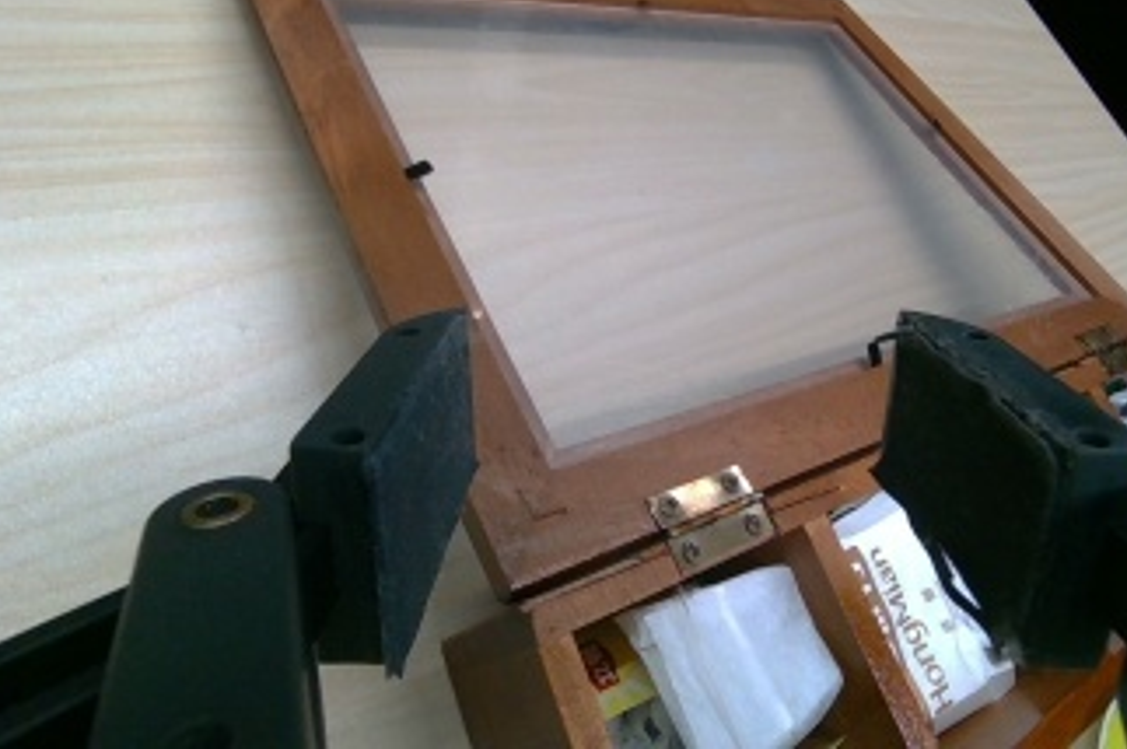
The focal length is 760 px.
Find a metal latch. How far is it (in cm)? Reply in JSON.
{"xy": [708, 512], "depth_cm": 14.7}
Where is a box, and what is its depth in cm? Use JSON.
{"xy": [652, 169], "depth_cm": 26.0}
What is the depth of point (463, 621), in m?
0.165
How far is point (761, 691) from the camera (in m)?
0.139
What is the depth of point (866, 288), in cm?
28.4
